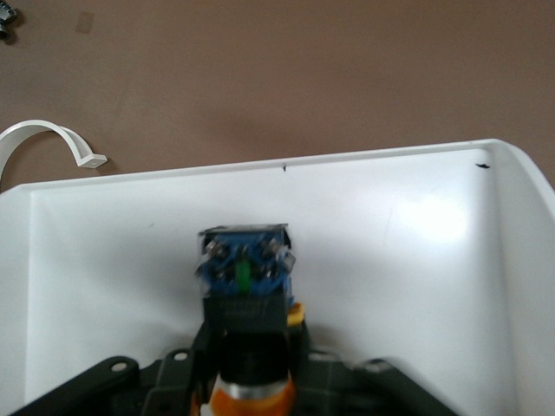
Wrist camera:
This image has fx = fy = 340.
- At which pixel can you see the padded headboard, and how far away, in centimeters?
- I'd need a view that shows the padded headboard, and this one doesn't.
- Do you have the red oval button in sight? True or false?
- False.
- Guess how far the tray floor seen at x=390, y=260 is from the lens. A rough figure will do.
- About 16cm.
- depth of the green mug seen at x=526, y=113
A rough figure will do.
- I don't see a green mug.
